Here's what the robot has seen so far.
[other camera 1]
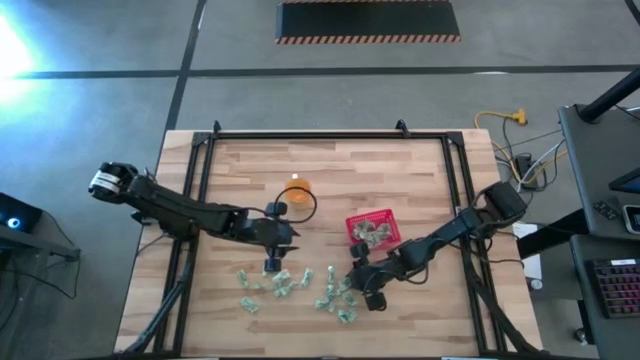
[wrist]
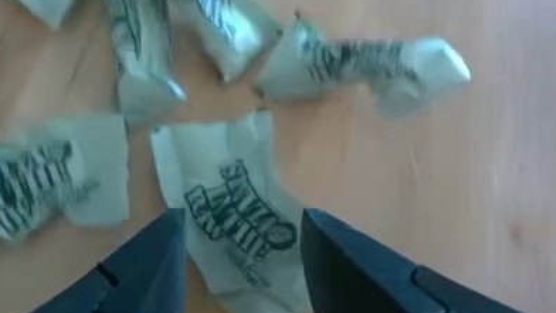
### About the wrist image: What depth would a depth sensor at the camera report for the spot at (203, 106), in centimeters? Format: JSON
{"estimate_cm": 12.6}

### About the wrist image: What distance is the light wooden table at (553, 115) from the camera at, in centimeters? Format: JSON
{"estimate_cm": 15.6}

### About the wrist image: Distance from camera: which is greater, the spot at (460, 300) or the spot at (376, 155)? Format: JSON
{"estimate": "spot at (376, 155)"}

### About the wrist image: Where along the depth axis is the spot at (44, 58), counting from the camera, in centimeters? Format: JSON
{"estimate_cm": 11.8}

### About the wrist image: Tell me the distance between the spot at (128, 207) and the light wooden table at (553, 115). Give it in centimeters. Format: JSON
{"estimate_cm": 13.2}

